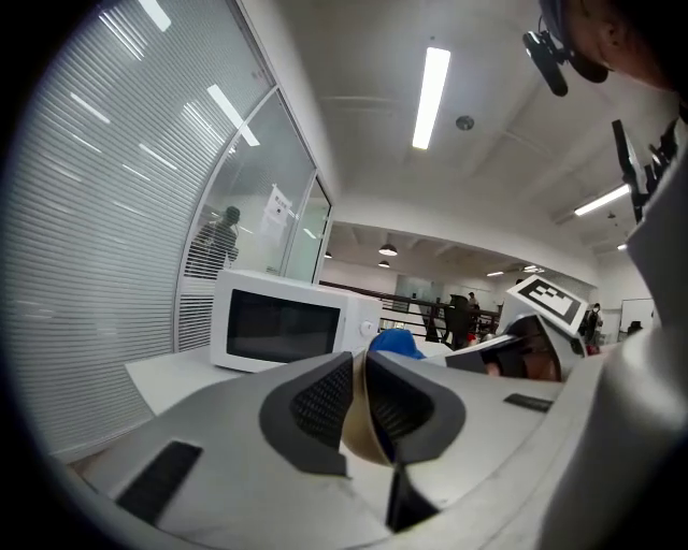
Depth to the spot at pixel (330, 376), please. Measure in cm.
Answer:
It's roughly 8.0 cm from the lens.
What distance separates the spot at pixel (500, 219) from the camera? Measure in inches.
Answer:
92.1 in from the camera.
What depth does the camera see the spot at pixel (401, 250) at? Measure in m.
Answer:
About 4.123 m from the camera.
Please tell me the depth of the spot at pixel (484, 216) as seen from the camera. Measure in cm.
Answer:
Maybe 239.3 cm.
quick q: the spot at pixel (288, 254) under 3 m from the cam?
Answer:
yes
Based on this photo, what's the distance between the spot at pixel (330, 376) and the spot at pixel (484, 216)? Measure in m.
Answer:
I'd say 3.482 m.
